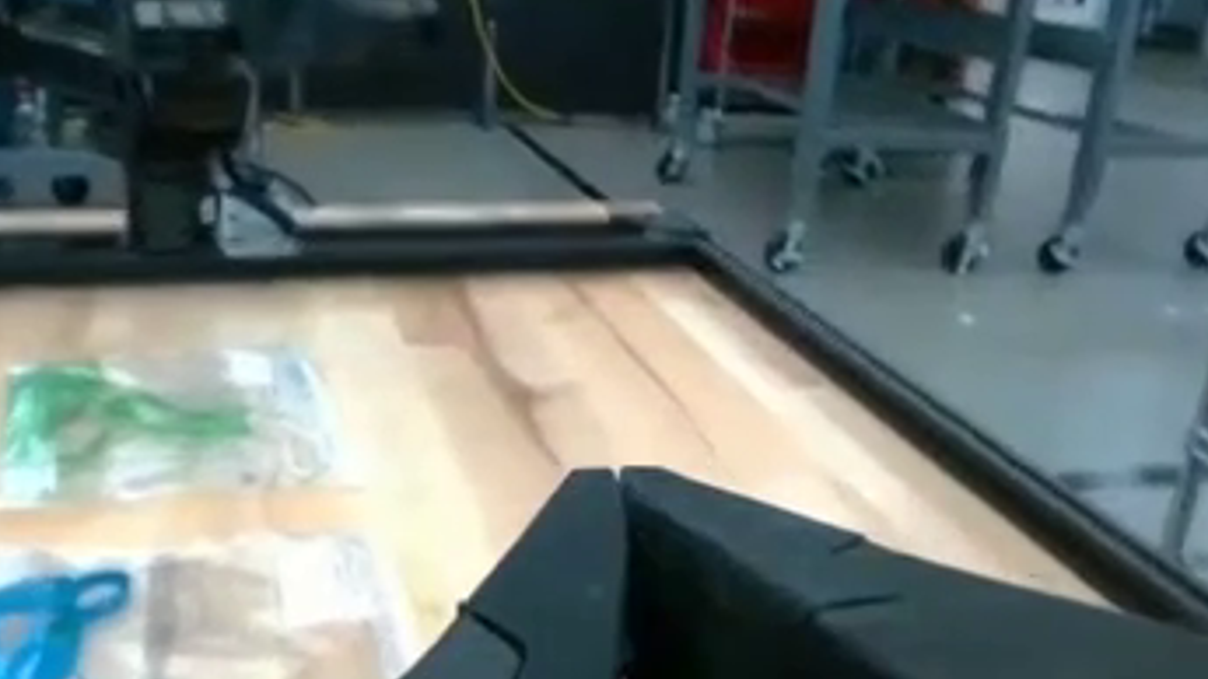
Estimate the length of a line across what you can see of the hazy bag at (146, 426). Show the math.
Real size ≈ 15.4 cm
Opposite edges: (0, 438), (332, 412)
Size in the image = √((332 - 0)² + (438 - 412)²) = 333 px
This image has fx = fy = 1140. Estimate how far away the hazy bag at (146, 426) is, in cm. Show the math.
Distance = focal length × real size / size in the image = 1140 × 15.4 / 333 = 52.7 cm
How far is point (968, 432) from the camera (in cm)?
54.9
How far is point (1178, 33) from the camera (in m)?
4.82
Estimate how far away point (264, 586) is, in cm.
42.1
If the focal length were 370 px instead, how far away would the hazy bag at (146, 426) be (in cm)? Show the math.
Distance = focal length × real size / size in the image = 370 × 15.4 / 333 = 17.1 cm
